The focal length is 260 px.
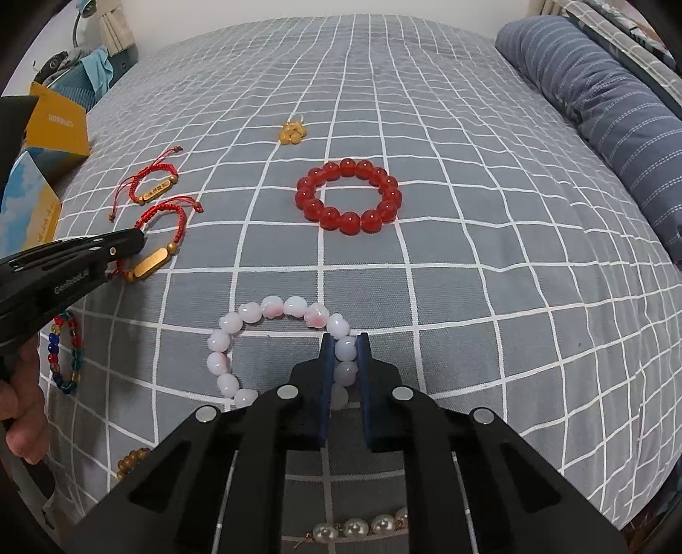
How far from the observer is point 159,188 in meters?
0.182

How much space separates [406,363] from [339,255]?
71 millimetres

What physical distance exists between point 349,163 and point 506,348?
168 mm

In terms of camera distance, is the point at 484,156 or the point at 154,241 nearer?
the point at 154,241

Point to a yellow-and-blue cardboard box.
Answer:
(55, 123)

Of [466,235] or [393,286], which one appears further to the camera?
[466,235]

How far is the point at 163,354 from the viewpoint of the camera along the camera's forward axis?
119mm

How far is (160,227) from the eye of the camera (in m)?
0.161

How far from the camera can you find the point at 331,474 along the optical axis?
97mm

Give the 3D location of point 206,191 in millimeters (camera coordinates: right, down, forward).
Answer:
(-112, -68, 179)

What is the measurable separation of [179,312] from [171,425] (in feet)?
0.219

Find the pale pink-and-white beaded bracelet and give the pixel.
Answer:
(273, 309)

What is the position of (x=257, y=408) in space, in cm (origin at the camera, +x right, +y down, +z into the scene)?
(-2.5, 3.6, 6.3)

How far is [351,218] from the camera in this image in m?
0.160

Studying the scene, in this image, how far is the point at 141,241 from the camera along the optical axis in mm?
149

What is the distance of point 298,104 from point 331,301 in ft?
0.890

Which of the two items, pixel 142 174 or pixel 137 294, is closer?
pixel 137 294

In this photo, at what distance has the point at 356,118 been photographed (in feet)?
0.810

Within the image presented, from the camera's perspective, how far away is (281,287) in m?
0.140
